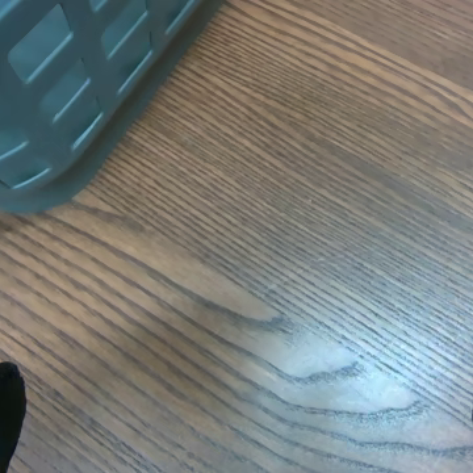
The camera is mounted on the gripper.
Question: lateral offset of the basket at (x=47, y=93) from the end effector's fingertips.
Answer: Left 6.0 cm.

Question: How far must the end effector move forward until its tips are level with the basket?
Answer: ~6.6 cm.

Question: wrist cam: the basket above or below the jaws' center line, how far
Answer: Up 5.4 cm.

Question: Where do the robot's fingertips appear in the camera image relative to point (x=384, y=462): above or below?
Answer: Above.

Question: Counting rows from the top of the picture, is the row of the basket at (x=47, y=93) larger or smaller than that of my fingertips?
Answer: Smaller.

